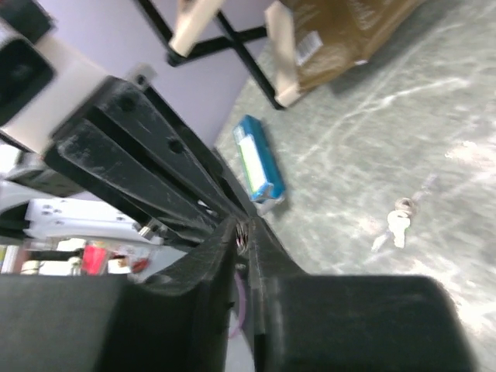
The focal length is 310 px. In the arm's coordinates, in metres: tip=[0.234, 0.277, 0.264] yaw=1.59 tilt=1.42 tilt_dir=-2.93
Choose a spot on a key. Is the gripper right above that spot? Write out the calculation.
Key: at (398, 220)
Going straight down, the gripper lands at: (461, 273)
Offset right in the picture ~ -0.048 m
Offset up in the picture ~ 0.066 m
Picture right, in the arm's axes = (cos(yaw), sin(yaw)) = (cos(1.59), sin(1.59)) = (-0.019, 1.000)
Picture up, in the arm's axes = (-sin(yaw), cos(yaw)) = (-1.000, -0.019)
Move = offset right * picture right + offset up * picture up = -0.048 * (-0.019, 1.000) + 0.066 * (-1.000, -0.019) = (-0.065, -0.049) m
Goal = tip + move = (0.234, 0.277) + (-0.065, -0.049) = (0.169, 0.228) m
Length of the move = sqrt((-0.065)**2 + (-0.049)**2) = 0.081 m
Lined up (within 0.02 m)? 0.081 >= 0.02, so no
